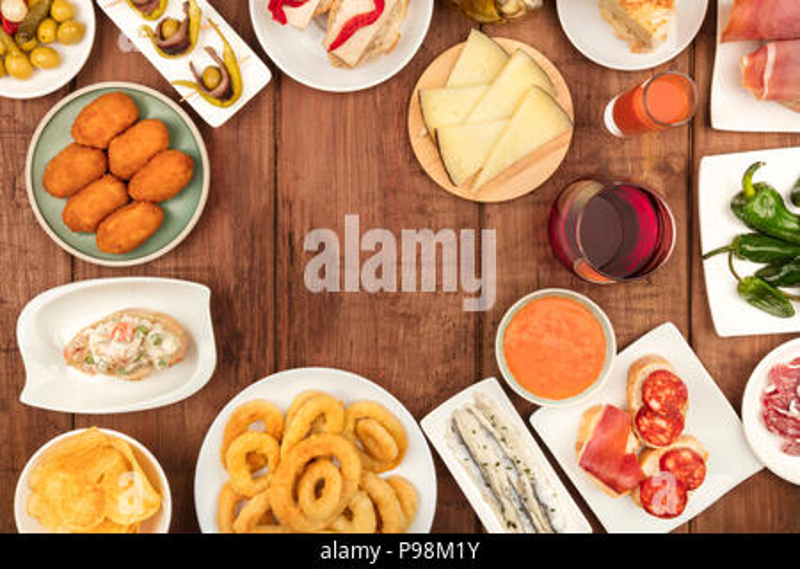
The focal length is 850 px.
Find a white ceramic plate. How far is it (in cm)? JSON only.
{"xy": [283, 399], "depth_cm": 76.3}
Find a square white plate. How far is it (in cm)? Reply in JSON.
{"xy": [697, 424], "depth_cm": 77.9}
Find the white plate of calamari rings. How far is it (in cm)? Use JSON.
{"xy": [315, 459], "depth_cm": 74.9}
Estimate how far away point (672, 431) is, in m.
0.761
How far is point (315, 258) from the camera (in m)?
0.784
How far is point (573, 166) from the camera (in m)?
0.780
